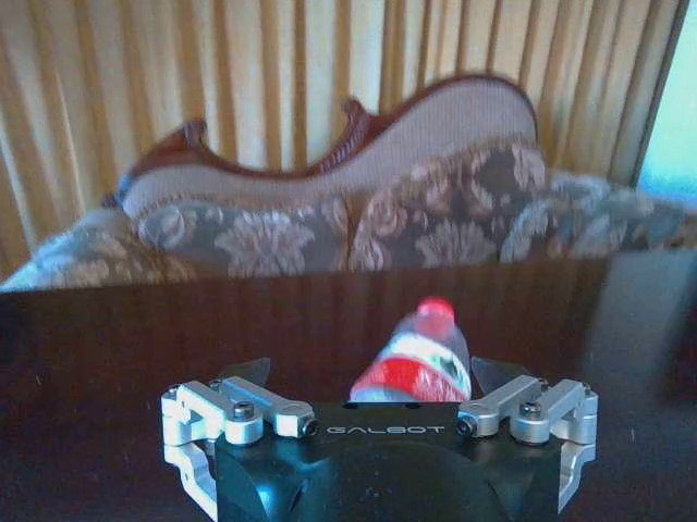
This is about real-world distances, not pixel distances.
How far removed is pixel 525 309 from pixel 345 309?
188 millimetres

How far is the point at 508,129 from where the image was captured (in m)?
1.68

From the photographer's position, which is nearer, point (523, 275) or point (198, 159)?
point (523, 275)

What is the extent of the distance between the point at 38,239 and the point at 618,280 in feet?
7.74

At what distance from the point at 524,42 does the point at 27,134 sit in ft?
7.91

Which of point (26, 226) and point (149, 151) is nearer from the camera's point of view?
point (149, 151)

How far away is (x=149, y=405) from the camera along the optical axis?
0.31m

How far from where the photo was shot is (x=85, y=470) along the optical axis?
0.26 m

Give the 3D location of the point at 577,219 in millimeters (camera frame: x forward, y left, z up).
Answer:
(1221, -653, 135)

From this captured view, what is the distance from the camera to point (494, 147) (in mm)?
1497

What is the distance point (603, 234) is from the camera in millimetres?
1145

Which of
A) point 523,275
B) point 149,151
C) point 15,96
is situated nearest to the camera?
point 523,275

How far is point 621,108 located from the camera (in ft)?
8.03

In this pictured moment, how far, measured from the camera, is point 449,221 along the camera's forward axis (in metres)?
1.50

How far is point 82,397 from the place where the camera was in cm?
31.4

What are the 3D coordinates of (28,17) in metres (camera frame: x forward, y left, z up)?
(1.713, 1.287, 0.997)

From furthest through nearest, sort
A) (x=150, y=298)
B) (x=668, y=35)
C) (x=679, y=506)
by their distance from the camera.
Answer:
(x=668, y=35)
(x=150, y=298)
(x=679, y=506)

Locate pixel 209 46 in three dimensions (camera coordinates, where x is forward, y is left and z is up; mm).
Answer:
(1881, 619, 972)

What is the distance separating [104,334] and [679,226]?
46.74 inches

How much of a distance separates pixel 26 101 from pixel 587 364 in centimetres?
229.5

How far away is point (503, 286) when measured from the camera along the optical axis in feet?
1.62

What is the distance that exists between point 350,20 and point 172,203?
1259 mm

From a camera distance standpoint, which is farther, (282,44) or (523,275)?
(282,44)
